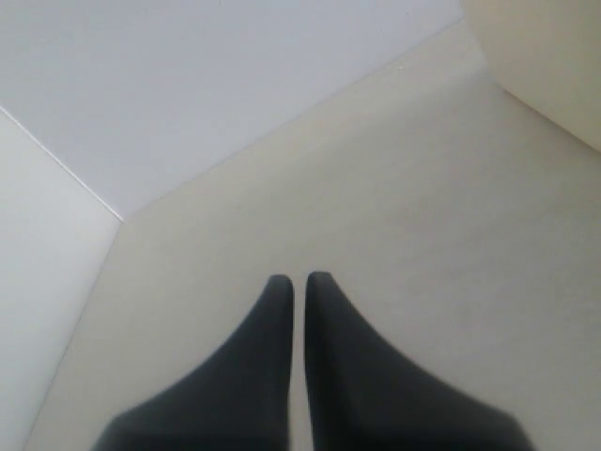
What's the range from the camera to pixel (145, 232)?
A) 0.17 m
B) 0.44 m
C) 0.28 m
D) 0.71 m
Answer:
D) 0.71 m
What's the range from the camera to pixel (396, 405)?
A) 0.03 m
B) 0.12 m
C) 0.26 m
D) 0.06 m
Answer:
D) 0.06 m
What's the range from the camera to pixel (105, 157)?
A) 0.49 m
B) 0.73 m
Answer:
B) 0.73 m
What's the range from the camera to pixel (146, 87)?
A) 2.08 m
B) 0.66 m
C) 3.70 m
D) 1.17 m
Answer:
B) 0.66 m
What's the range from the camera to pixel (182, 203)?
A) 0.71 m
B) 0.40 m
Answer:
A) 0.71 m
